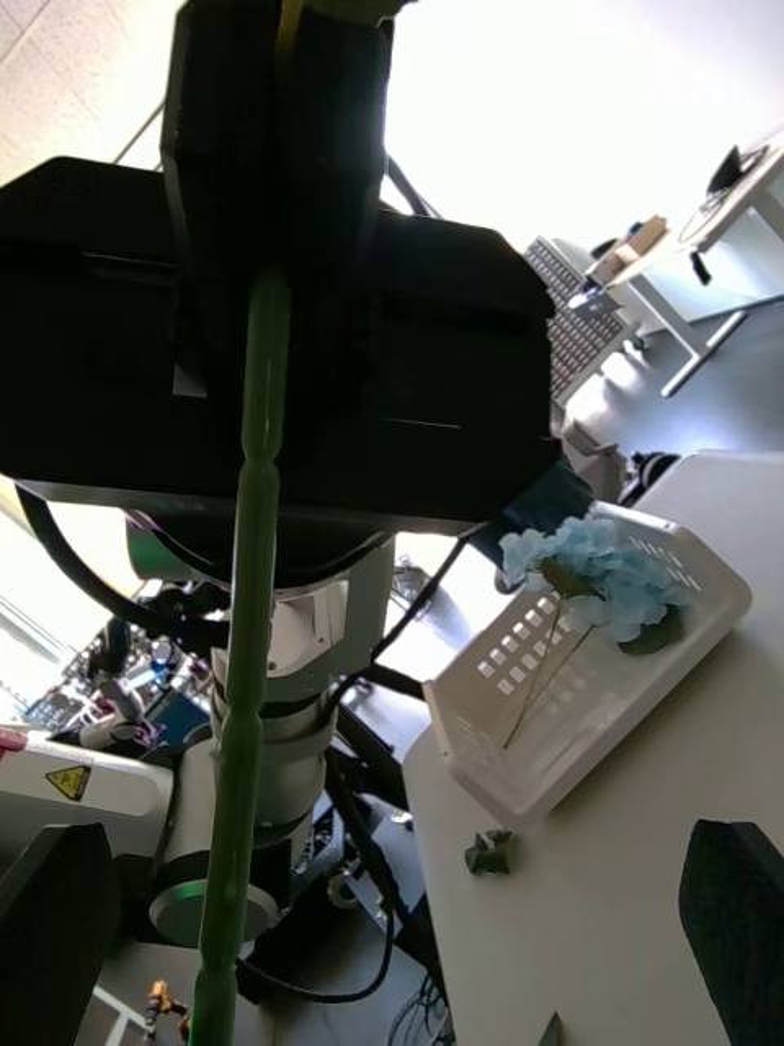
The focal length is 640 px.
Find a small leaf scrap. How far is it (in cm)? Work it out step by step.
Pixel: (489, 850)
Endpoints: (490, 831), (490, 873)
Size in the image = 873 − 831 = 42 px
True size ≈ 4.4 cm
Distance from the camera = focal length × true size ÷ size in the image = 640 × 4.4 ÷ 42 = 67.0 cm
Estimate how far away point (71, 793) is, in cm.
41.8
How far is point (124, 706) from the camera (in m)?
2.073
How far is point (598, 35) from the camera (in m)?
2.607
